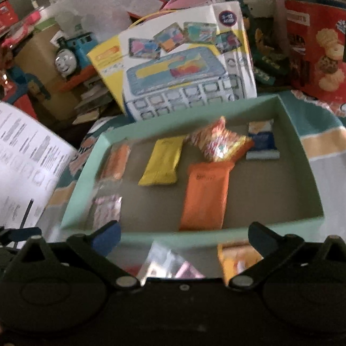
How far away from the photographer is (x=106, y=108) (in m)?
0.623

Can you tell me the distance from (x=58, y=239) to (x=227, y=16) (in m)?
0.528

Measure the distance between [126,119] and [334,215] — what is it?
53.9 centimetres

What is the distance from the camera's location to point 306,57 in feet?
0.896

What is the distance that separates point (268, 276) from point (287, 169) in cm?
25.2

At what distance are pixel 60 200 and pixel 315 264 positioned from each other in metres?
0.509

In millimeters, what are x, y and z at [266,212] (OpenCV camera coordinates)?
(124, 53, 240)

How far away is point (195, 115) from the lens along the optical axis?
36.3cm

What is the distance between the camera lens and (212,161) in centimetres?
29.2

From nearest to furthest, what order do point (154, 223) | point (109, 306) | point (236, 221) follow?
point (109, 306), point (236, 221), point (154, 223)

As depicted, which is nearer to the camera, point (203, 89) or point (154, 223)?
point (154, 223)

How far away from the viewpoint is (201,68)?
0.341 metres

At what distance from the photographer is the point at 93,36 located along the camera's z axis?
1.657ft

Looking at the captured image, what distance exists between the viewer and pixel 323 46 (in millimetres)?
223

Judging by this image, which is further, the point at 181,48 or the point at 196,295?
the point at 181,48

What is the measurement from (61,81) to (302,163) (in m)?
0.772

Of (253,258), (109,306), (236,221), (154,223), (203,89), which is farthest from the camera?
(203,89)

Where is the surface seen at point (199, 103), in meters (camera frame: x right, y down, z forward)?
(0.058, -0.151, 0.414)

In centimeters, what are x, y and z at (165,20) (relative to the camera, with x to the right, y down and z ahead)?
(-1.8, -26.5, 27.0)

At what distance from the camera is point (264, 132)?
308 millimetres

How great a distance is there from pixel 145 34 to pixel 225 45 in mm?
145

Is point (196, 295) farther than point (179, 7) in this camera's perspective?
No

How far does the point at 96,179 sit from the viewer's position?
39.8 cm
